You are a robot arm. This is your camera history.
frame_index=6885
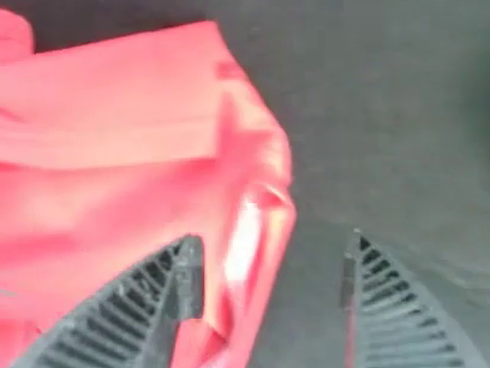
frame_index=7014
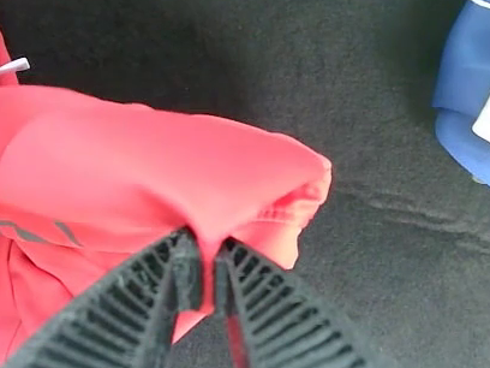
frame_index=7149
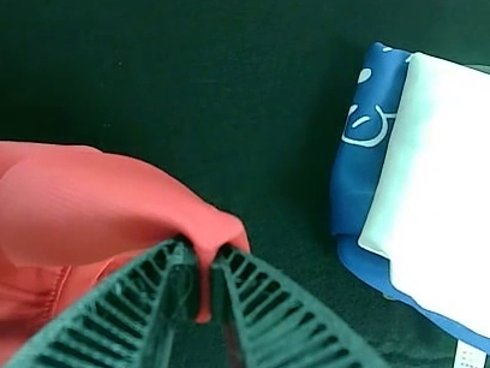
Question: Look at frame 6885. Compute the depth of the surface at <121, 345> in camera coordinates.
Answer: approx. 10 centimetres

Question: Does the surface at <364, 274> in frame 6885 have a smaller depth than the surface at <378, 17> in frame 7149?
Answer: yes

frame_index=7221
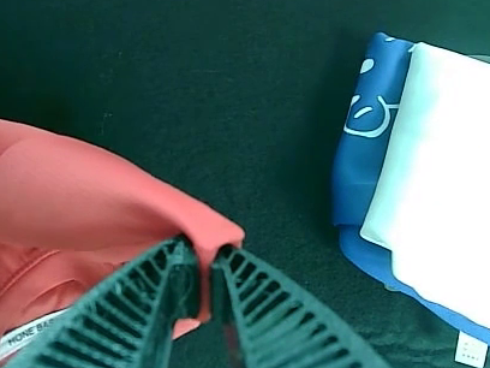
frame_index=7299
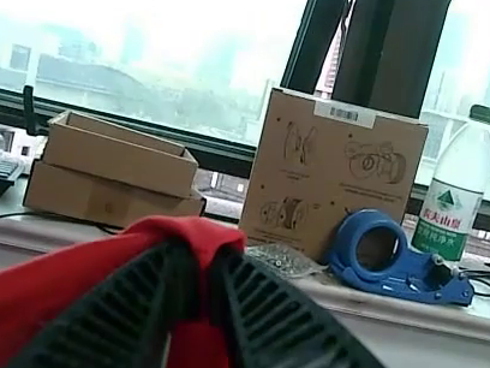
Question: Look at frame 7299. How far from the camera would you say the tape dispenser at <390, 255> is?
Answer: approx. 68 centimetres

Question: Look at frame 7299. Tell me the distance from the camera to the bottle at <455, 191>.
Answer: approx. 71 centimetres

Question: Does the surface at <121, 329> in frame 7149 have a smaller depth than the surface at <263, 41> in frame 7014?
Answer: yes

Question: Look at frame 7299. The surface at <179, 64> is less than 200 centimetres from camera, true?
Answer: yes

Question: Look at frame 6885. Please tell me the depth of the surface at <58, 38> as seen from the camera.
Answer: approx. 24 centimetres

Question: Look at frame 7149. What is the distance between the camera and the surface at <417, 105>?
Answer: approx. 27 centimetres

